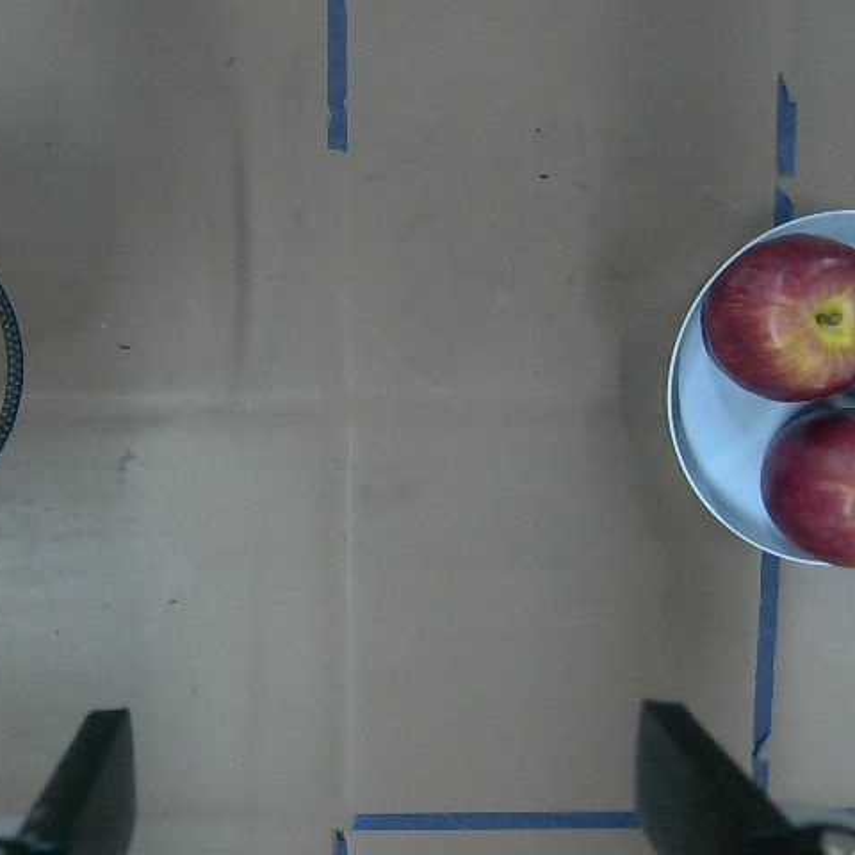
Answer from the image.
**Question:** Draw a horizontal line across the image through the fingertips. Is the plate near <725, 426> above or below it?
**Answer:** Above

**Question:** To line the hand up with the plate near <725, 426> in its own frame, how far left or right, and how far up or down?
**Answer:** Right 19.8 centimetres, then up 3.1 centimetres

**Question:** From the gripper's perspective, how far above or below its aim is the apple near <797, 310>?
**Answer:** Up 8.9 centimetres

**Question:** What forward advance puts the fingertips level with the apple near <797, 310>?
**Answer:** Around 21.6 centimetres

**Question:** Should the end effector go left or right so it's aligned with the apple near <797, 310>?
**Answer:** Right

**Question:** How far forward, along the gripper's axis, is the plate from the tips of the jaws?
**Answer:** Around 27.8 centimetres

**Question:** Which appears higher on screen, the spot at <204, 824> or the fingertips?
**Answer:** The fingertips

